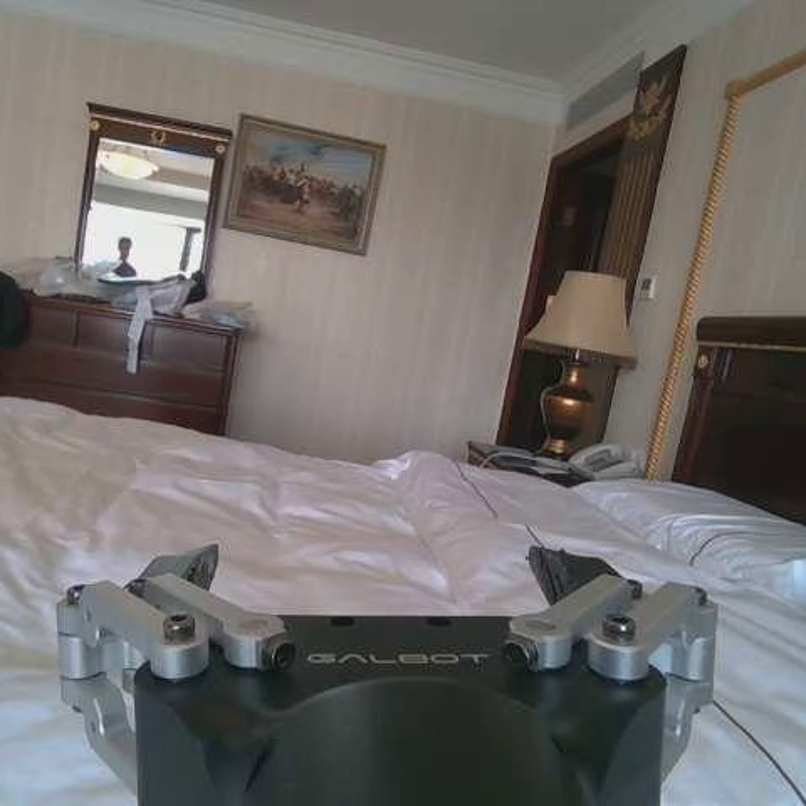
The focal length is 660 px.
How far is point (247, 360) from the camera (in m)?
3.76
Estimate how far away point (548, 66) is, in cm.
352.3
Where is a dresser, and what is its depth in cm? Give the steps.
Position in the image: (69, 361)
Endpoints: (22, 345), (231, 382)
Span in pixels = √((231 - 22)² + (382 - 345)²) = 212 px
Physical span ≈ 101.1 cm
Depth = focal length · physical span / span in pixels = 660 · 101.1 / 212 = 314.7 cm
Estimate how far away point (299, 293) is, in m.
3.74
